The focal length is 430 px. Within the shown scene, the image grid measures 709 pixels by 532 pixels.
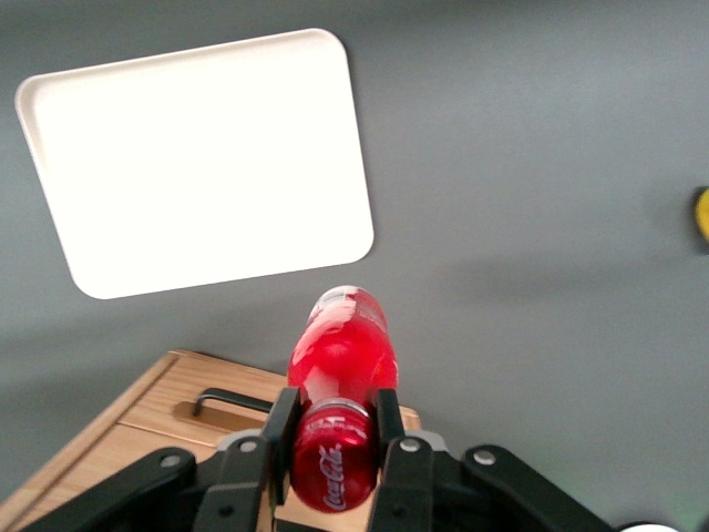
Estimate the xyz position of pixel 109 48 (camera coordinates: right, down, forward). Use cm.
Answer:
(-27.7, -24.1, 46.7)

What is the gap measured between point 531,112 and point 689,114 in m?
0.186

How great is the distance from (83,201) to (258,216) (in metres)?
0.210

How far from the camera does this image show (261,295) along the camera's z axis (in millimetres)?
540

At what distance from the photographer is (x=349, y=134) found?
0.490 meters

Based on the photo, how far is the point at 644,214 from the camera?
520 millimetres

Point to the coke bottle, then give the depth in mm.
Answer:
(338, 377), 152 mm

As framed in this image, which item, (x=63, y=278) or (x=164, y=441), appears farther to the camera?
(x=63, y=278)

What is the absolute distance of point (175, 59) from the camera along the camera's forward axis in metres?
0.470

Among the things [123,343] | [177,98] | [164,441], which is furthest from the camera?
[123,343]

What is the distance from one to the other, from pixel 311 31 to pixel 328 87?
60 millimetres

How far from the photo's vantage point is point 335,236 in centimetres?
51.9

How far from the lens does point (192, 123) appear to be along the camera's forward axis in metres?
0.487

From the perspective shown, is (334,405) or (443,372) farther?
(443,372)

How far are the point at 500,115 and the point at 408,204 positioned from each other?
0.145 m

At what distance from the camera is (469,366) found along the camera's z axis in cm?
56.8

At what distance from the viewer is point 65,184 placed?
0.501 metres

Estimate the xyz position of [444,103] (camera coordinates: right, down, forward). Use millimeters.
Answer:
(97, -186, 485)
